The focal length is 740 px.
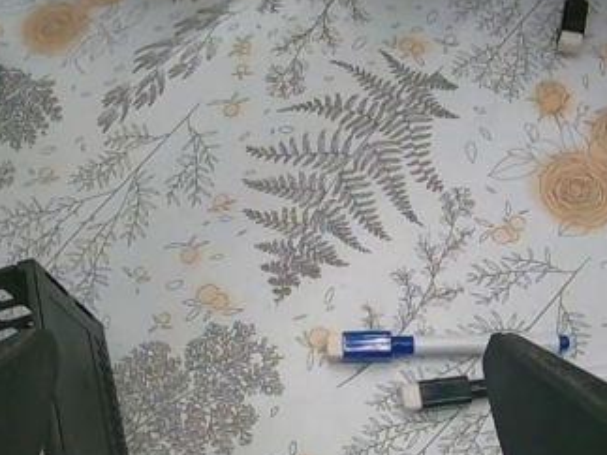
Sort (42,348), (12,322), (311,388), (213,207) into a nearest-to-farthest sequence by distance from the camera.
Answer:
(42,348) → (12,322) → (311,388) → (213,207)

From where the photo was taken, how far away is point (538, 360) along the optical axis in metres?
0.126

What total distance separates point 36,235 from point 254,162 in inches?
4.80

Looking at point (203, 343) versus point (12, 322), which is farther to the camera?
point (203, 343)

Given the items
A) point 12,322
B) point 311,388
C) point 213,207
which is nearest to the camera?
point 12,322

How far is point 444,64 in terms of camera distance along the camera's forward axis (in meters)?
0.417

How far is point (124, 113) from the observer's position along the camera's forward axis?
0.414m

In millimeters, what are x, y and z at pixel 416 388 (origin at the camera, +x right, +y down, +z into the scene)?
(51, 72, 331)

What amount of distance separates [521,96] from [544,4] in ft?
0.213

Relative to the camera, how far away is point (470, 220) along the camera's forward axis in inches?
14.81

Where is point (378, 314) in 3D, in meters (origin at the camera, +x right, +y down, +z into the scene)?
(0.036, 0.043, 0.358)

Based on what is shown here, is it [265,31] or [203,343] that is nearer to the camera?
[203,343]

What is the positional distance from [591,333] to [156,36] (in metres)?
0.288

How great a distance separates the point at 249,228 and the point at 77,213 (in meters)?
0.093

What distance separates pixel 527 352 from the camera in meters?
0.131

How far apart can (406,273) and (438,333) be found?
3.4cm

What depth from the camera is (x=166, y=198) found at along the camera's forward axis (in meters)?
0.390

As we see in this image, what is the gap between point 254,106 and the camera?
0.412 metres

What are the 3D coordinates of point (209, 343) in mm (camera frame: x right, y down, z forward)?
(-46, 56, 356)

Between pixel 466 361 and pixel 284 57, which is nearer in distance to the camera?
pixel 466 361

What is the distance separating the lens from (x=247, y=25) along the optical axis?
435 mm

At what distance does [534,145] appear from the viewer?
1.288 feet

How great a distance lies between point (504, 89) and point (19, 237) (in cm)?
27.3
